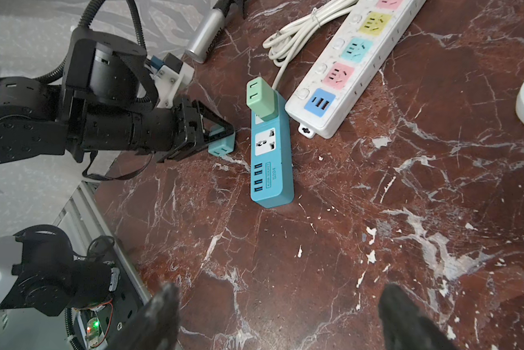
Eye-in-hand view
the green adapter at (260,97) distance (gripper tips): 294 mm
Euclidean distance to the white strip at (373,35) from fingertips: 355 mm
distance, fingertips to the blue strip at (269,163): 280 mm
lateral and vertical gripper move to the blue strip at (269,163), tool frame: 4 mm left, then 109 mm down
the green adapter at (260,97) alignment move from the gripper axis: 16 mm left, then 33 mm down
